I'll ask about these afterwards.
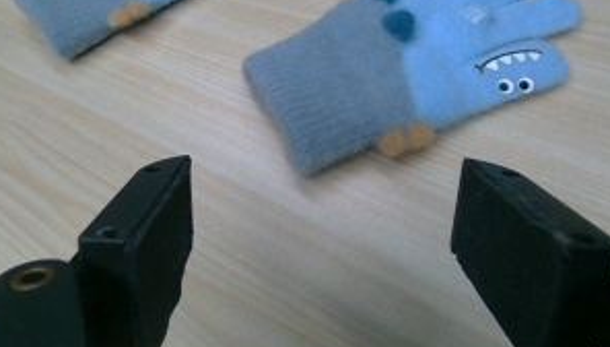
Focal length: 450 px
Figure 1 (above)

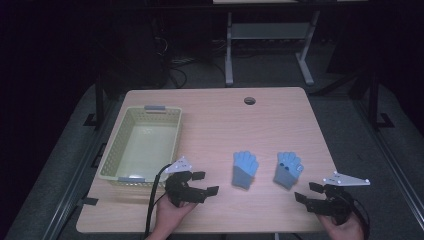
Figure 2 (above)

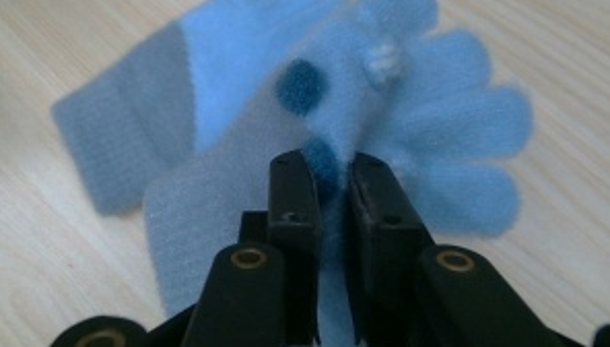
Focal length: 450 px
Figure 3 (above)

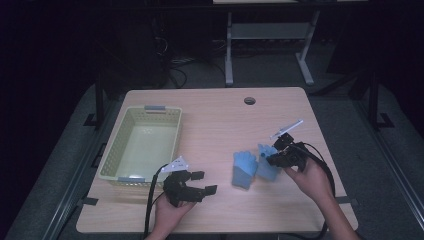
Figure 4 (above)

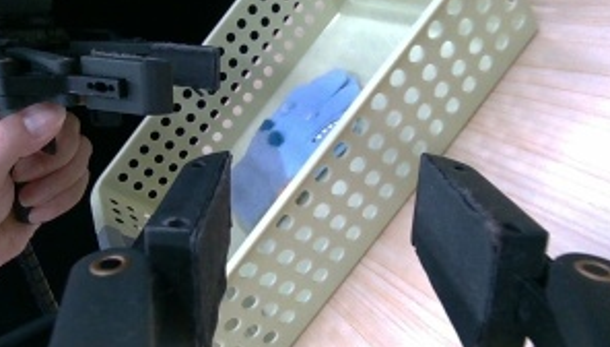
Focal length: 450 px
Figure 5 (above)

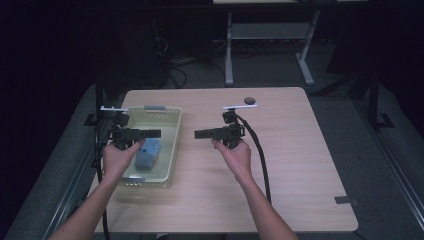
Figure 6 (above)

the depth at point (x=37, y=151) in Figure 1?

Maybe 0.179 metres.

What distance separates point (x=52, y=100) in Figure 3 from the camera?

Close to 0.196 metres.

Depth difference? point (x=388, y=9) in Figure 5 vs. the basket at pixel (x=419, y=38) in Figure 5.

My estimate is 0.151 metres.

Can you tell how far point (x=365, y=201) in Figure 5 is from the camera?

I'd estimate 0.248 metres.

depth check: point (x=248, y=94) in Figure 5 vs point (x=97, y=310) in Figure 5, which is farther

Point (x=248, y=94) in Figure 5.

